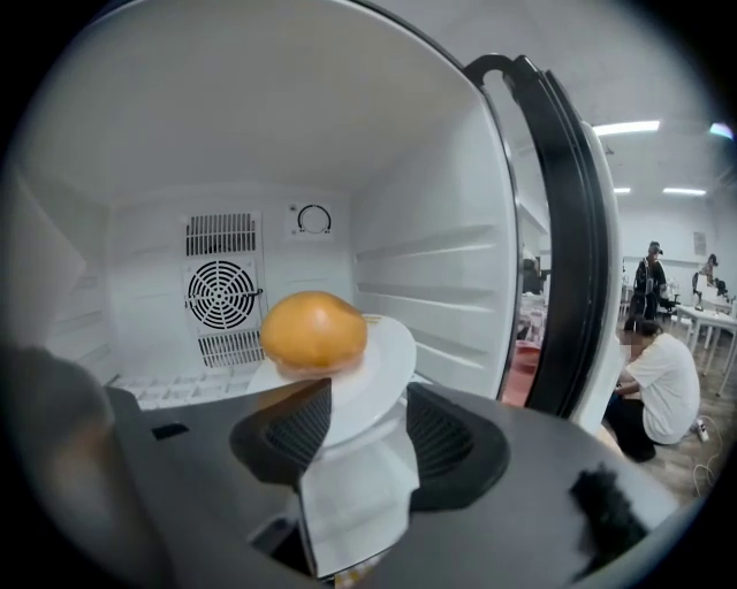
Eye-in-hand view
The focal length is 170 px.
which is nearer, the fan grille at (222,293) or the spot at (282,228) fan grille at (222,293)
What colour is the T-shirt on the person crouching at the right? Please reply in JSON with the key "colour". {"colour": "white"}
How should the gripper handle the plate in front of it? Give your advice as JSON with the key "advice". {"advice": "Hold it by the rim with a gentle but secure grip, keep it level so the food on it doesn't slide off, and move it slowly."}
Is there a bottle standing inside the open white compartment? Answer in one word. No
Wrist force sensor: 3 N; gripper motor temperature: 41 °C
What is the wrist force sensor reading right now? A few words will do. It reads 3 N.
What's the depth of the bun at (314,330) in this frame in m? Number only. 0.105
